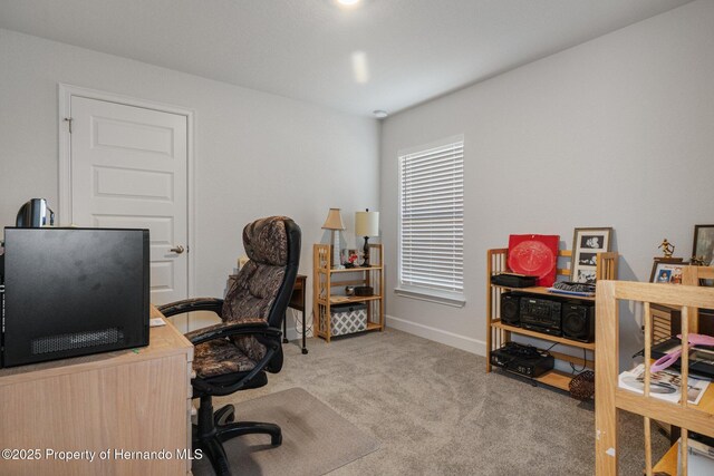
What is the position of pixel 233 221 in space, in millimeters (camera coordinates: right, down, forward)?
(-1174, -159, 3475)

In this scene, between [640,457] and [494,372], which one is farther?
[494,372]

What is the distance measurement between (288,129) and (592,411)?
344 cm

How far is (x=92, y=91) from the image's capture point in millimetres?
2799

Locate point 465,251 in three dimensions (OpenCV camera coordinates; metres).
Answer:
(1.05, 0.13, 3.52)

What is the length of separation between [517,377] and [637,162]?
5.71 feet

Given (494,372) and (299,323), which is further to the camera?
(299,323)

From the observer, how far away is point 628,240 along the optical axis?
8.07 ft

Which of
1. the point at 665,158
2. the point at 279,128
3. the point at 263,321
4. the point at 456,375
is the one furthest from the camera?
the point at 279,128

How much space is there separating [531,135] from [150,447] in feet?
10.4

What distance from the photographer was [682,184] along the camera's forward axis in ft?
7.32

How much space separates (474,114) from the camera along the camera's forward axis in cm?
340

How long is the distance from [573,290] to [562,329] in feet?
0.91

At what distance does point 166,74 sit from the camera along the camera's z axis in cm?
312

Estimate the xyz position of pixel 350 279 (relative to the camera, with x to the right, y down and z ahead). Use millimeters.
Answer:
(-72, 483, 4270)

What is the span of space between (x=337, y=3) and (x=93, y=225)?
7.92 ft

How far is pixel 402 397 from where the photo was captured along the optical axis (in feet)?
8.13

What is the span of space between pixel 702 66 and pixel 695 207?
0.84 metres

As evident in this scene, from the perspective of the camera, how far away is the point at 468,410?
7.54 feet

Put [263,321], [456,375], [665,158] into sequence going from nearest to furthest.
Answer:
[263,321] → [665,158] → [456,375]

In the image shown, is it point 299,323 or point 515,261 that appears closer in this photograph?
point 515,261

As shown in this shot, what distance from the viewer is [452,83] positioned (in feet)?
11.0

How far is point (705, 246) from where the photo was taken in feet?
6.77
